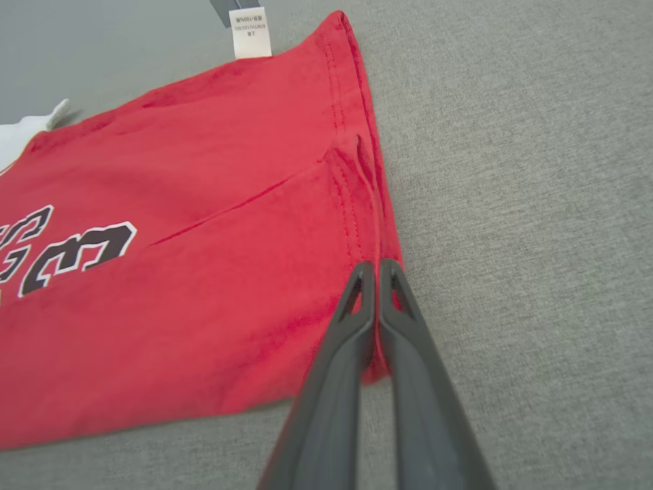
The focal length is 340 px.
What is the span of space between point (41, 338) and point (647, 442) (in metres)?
0.26

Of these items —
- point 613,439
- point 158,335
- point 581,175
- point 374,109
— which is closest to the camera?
point 613,439

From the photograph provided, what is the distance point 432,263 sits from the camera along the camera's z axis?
0.450ft

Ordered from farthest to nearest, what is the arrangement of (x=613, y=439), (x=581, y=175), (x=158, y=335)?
(x=158, y=335) → (x=581, y=175) → (x=613, y=439)

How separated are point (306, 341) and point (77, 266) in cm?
14.5

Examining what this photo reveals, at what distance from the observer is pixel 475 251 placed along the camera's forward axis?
0.438 feet

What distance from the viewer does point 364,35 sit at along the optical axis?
9.15 inches

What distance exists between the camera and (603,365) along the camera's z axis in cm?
10.3

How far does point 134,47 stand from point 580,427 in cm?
80.7

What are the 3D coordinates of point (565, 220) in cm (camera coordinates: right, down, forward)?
(9.8, -1.0, 12.7)

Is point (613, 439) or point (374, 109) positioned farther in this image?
point (374, 109)

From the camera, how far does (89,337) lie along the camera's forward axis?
17.0 centimetres

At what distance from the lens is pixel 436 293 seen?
13.1 centimetres

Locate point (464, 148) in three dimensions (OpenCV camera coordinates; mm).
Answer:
(67, -47, 158)

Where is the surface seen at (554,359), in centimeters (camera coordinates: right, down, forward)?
(8.0, 4.0, 10.9)

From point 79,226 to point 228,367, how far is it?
144 millimetres

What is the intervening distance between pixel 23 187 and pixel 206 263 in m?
0.20

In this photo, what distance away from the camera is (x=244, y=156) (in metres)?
0.20

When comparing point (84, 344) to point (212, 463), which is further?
point (84, 344)

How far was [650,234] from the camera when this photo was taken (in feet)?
0.37

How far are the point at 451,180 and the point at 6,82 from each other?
2.985 feet

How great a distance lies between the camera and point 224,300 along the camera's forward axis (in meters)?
0.15

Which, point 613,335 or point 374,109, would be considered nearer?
point 613,335
